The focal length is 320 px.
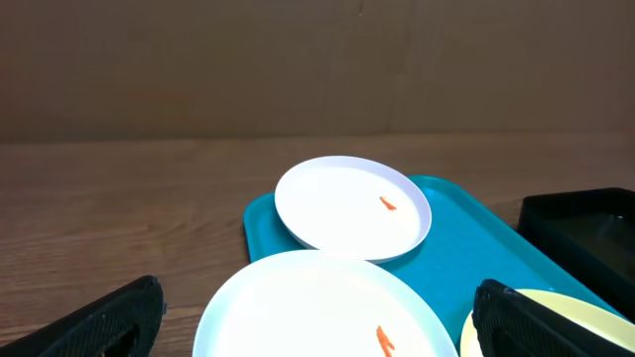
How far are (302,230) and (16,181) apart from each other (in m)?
0.399

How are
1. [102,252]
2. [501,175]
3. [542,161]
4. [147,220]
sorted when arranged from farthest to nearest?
1. [542,161]
2. [501,175]
3. [147,220]
4. [102,252]

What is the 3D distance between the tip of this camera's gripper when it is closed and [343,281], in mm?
207

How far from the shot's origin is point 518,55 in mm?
639

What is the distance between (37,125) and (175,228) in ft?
1.212

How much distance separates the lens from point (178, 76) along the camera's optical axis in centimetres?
53.0

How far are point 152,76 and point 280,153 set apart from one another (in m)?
0.241

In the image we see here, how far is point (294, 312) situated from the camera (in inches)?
10.56

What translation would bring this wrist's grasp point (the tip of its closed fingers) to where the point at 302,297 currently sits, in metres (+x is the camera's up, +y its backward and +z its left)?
(-0.069, -0.184, 0.014)

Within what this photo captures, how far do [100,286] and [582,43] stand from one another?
2.980ft

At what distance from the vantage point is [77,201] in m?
0.398

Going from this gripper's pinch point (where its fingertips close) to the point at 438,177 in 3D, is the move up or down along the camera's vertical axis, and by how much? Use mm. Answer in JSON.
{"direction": "up", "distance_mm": 38}

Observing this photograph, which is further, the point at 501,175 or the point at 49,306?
the point at 501,175

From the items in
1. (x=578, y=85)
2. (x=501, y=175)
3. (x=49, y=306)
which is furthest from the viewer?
(x=578, y=85)

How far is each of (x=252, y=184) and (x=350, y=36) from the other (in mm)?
308

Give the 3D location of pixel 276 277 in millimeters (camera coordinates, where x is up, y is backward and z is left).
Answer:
(-86, -285, 38)

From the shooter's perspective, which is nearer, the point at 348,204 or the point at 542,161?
the point at 348,204

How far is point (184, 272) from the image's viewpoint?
1.028 feet

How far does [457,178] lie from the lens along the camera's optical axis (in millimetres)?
515

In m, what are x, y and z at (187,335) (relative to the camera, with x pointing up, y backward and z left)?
(-0.125, -0.256, 0.106)

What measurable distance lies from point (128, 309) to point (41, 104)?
23.89 inches

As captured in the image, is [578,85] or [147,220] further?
[578,85]

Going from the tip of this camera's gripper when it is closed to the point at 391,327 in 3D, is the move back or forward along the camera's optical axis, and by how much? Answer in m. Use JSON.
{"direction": "forward", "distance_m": 0.166}

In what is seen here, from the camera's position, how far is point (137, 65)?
509 mm

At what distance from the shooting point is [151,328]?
90mm

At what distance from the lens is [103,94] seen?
0.522m

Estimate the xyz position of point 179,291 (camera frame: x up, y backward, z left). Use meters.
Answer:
(-0.102, -0.293, 0.128)
